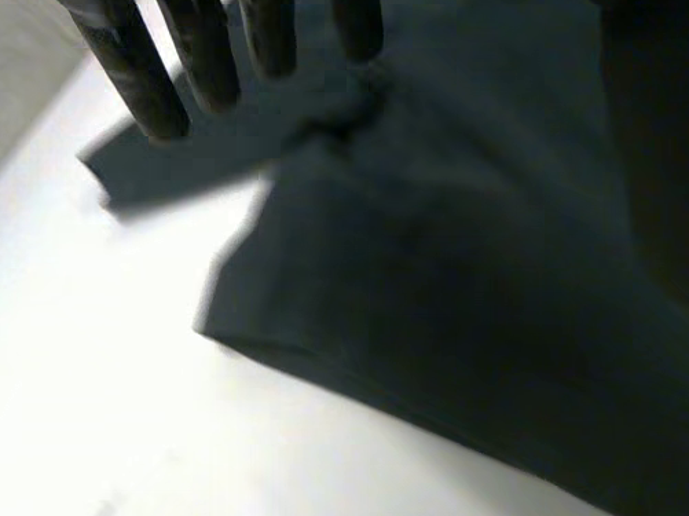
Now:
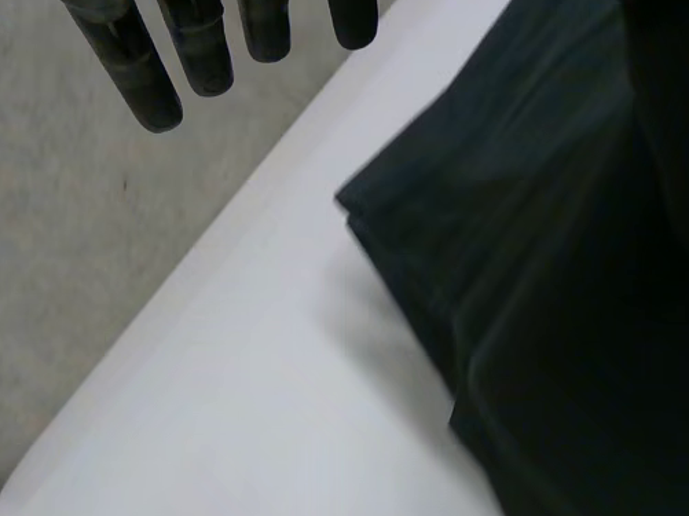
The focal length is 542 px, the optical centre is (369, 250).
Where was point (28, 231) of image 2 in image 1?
out of view
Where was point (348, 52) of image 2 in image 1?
hidden
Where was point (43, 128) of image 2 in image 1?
out of view
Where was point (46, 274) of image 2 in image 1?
out of view
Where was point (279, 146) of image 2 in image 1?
[66, 91]
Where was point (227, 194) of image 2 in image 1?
[18, 135]
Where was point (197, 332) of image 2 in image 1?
[8, 258]
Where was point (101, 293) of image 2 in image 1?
out of view
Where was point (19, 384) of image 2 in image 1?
out of view
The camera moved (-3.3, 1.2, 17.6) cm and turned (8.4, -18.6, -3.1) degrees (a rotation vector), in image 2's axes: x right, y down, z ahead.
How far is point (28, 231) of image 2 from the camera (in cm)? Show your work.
Same point in image 1: out of view, so can't triangulate
Depth by eye: about 55.9 cm
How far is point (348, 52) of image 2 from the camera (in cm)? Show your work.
Same point in image 1: hidden, so can't triangulate
Depth by eye: about 65.9 cm
